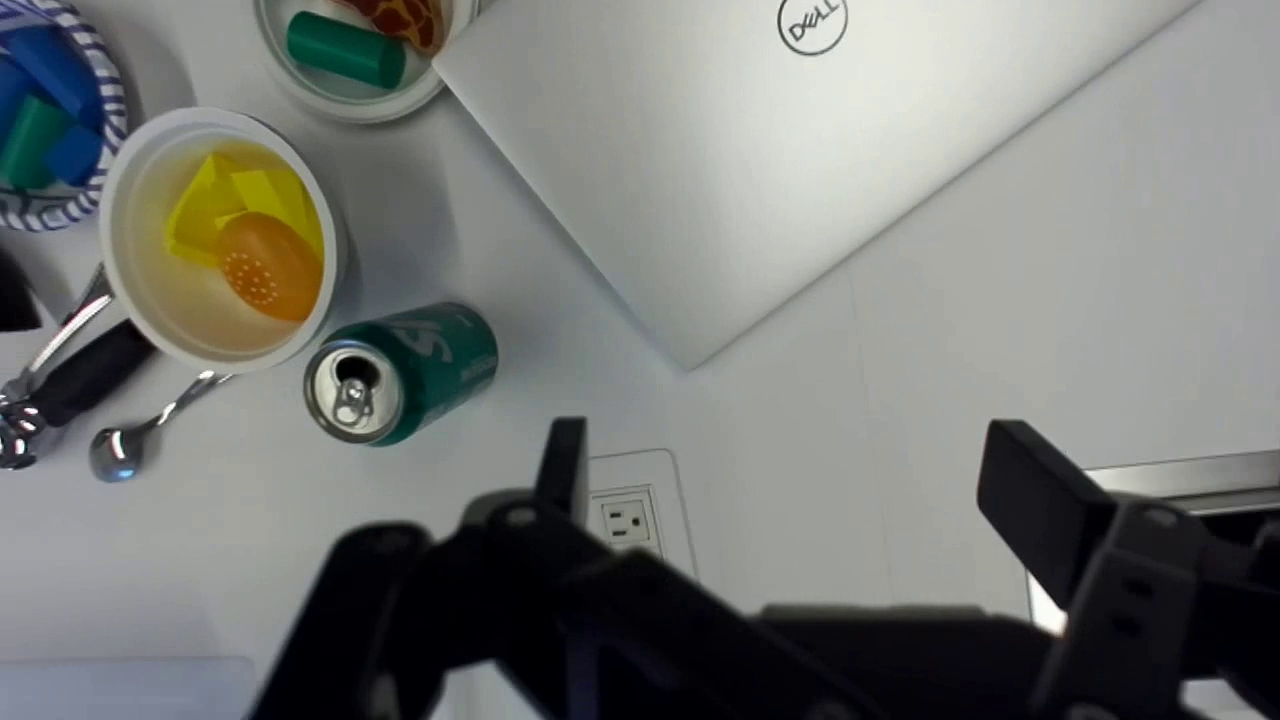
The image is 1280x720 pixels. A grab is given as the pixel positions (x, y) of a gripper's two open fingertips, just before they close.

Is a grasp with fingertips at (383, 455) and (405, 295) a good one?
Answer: Yes

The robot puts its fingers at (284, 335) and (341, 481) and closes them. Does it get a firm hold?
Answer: No

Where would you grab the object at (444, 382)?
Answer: [[356, 303], [424, 449]]

